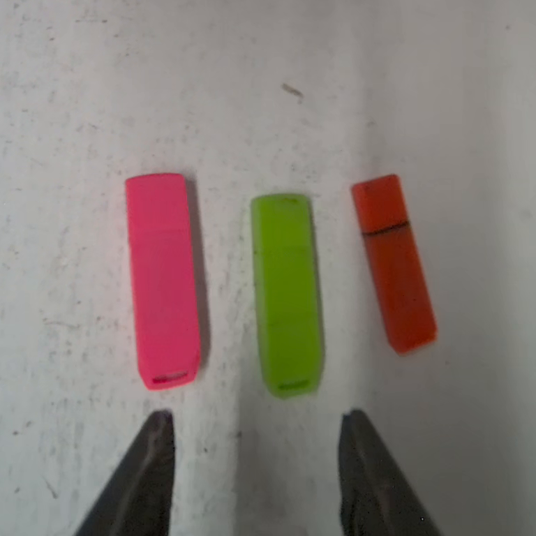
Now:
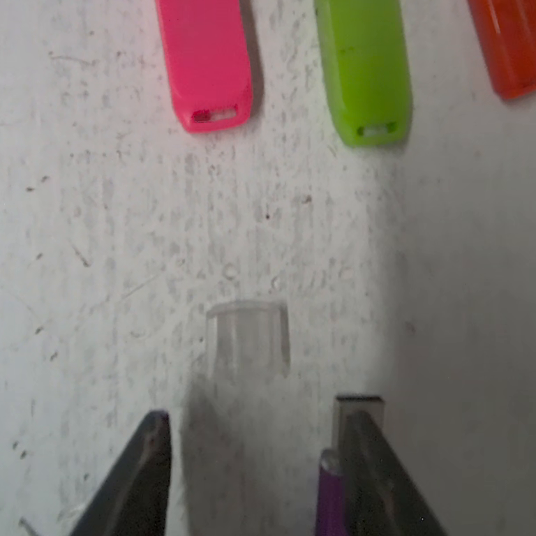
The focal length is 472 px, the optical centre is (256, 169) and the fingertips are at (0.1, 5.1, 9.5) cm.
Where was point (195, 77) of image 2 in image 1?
[157, 347]
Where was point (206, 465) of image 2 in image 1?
out of view
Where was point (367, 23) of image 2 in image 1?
[291, 303]
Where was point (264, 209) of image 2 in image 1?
[203, 444]
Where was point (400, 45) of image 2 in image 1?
[316, 320]
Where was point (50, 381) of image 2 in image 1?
out of view
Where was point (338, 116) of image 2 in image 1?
[265, 372]
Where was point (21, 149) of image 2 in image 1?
[12, 399]
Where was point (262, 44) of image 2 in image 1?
[211, 308]
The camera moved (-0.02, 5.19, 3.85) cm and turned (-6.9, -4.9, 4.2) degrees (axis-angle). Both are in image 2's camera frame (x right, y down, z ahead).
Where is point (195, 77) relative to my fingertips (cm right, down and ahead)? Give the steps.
In image 1: (157, 347)
Lens distortion: small, but non-square pixels can throw off triangulation
Depth by eye ≈ 10.3 cm
Right of the camera = (x - centre x) * depth / focal length = (195 - 256) * 10.3 / 472 = -1.3 cm
Down from the camera = (y - centre y) * depth / focal length = (77 - 169) * 10.3 / 472 = -2.0 cm
Offset = (right, down, depth) - fingertips = (-1.3, -2.0, 10.3) - (0.1, 5.1, 9.5) = (-1.4, -7.1, 0.8) cm
Between the fingers? no
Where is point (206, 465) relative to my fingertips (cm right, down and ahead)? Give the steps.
In image 1: out of view, so can't triangulate
Depth by eye ≈ 11.0 cm
Right of the camera ≈ -1.2 cm
Down from the camera ≈ 6.5 cm
Offset = (right, down, depth) - fingertips = (-1.2, 6.5, 11.0) - (0.1, 5.1, 9.5) = (-1.3, 1.4, 1.5) cm
Between the fingers? no
